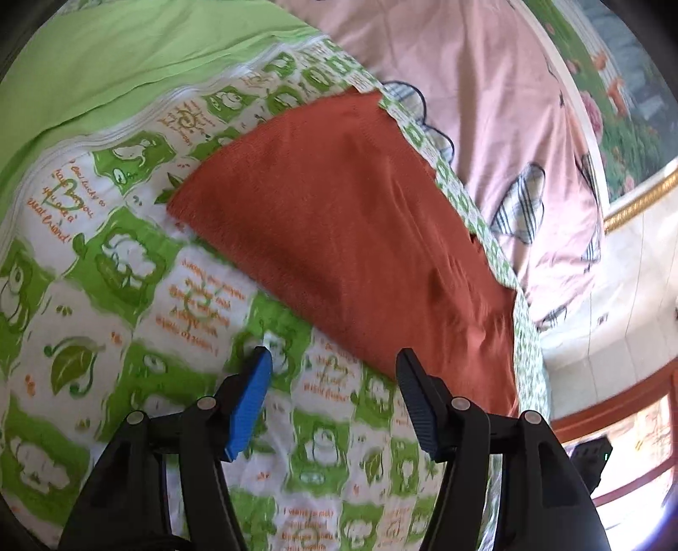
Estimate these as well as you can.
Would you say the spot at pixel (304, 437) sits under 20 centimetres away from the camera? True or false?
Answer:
True.
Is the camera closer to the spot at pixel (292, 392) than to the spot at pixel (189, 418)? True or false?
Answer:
False.
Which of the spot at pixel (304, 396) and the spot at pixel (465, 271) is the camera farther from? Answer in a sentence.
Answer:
The spot at pixel (465, 271) is farther.
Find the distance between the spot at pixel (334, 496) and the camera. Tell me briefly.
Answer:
Approximately 9.7 centimetres.
